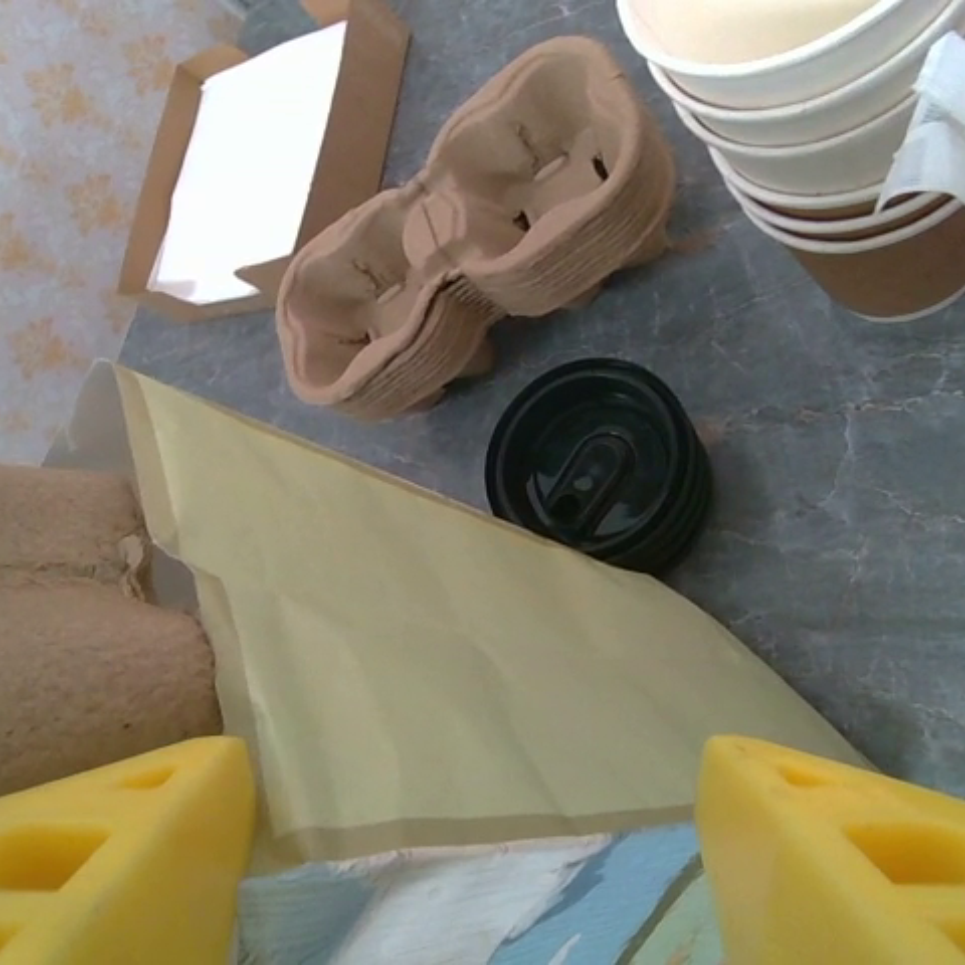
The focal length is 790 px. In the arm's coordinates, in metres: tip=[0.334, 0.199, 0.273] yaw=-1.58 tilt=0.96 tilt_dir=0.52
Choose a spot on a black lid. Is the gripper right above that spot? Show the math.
Black lid: pixel (598, 461)
Going straight down, the gripper lands at: (873, 756)
Offset right in the picture: about -0.083 m
Offset up in the picture: about 0.120 m
Picture right, in the arm's axes = (cos(yaw), sin(yaw)) = (cos(-1.58), sin(-1.58)) = (-0.009, -1.000)
Picture up, in the arm's axes = (-sin(yaw), cos(yaw)) = (1.000, -0.009)
Move = offset right * picture right + offset up * picture up = -0.083 * (-0.009, -1.000) + 0.120 * (1.000, -0.009) = (0.121, 0.082) m
Goal = tip + move = (0.334, 0.199) + (0.121, 0.082) = (0.455, 0.281) m
Distance to move = sqrt(0.121^2 + 0.082^2) = 0.146 m
Lined up (within 0.02 m)? 0.146 >= 0.02, so no
